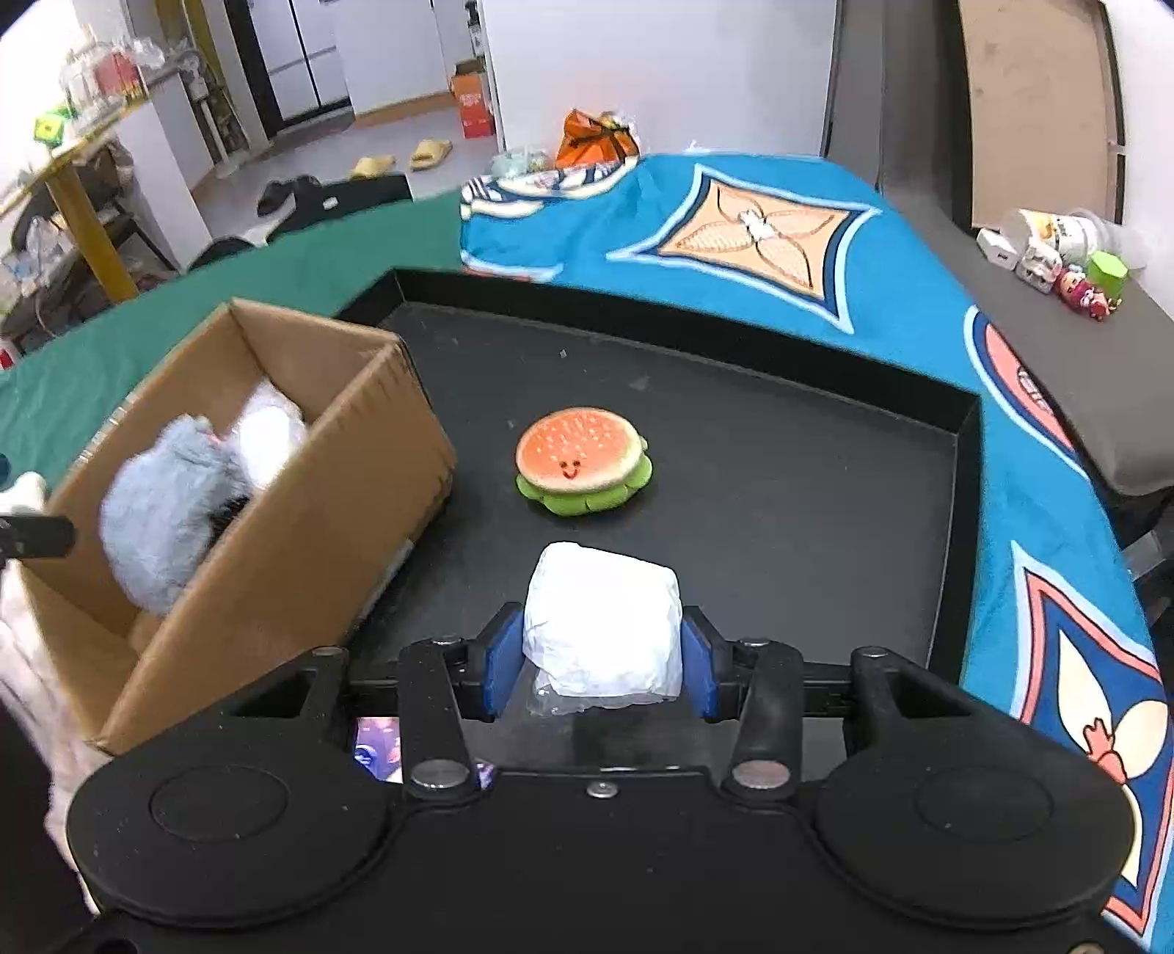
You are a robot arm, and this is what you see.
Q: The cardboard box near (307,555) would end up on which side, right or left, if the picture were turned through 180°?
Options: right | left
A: right
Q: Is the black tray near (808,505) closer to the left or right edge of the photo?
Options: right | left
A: right
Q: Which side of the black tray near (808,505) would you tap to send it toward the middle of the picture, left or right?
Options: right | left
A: right
